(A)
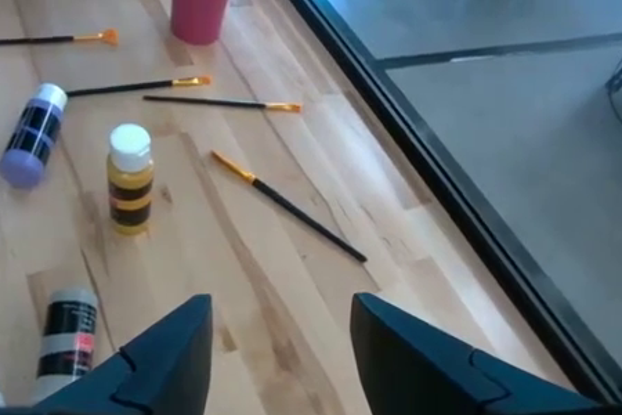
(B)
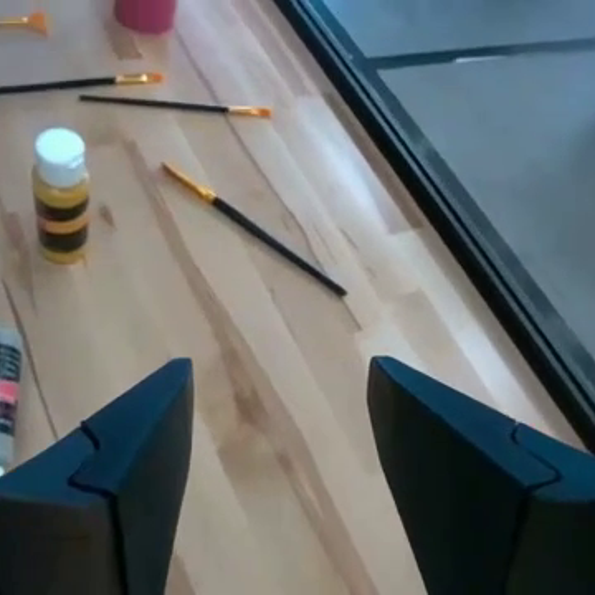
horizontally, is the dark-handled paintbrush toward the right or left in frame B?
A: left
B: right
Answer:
A
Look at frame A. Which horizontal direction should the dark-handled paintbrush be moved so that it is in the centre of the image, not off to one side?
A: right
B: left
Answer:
A
